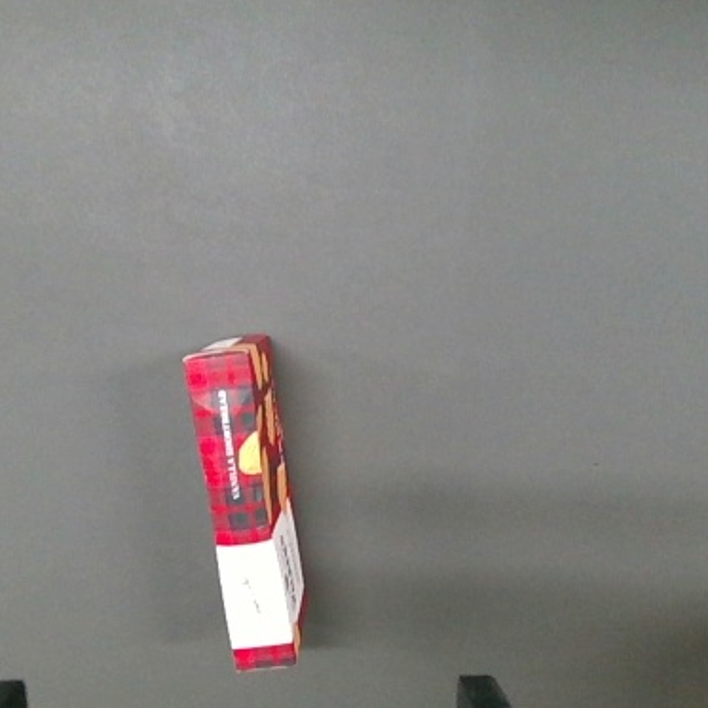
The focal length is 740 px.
> What's the move from fingertips to the box seen at x=230, y=374, per gripper axis in cm?
Left: 2 centimeters, up: 5 centimeters and forward: 29 centimeters
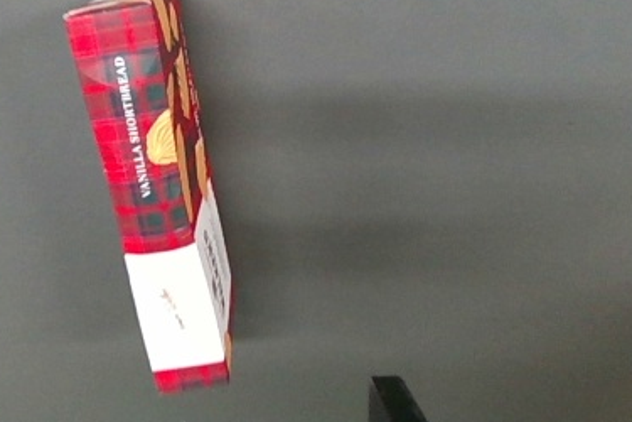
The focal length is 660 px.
> What's the move from fingertips to the box seen at x=128, y=44, per gripper axis in cm?
Left: 3 centimeters, up: 9 centimeters and forward: 15 centimeters
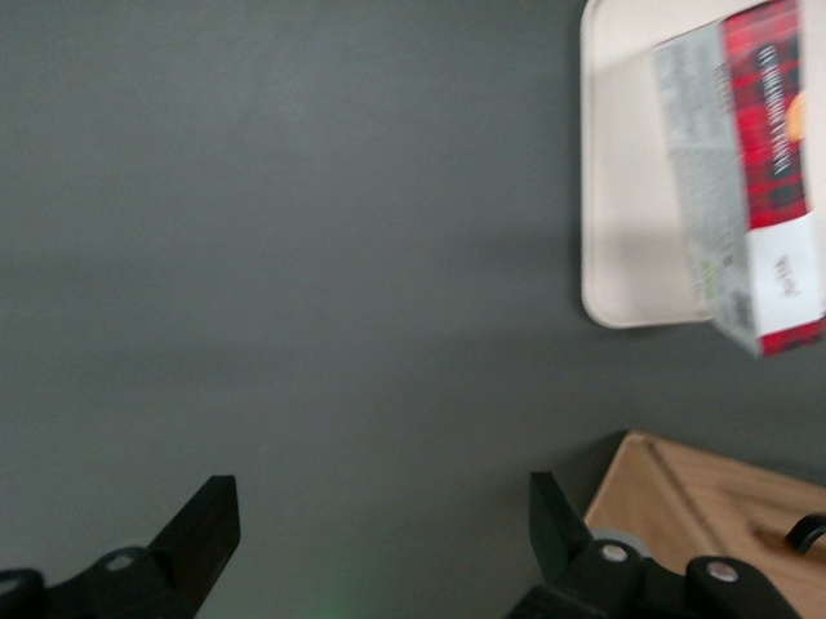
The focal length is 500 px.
> What's the move from fingertips to the box seen at x=732, y=93, per gripper axis in cm?
Right: 19 centimeters, up: 15 centimeters and forward: 13 centimeters
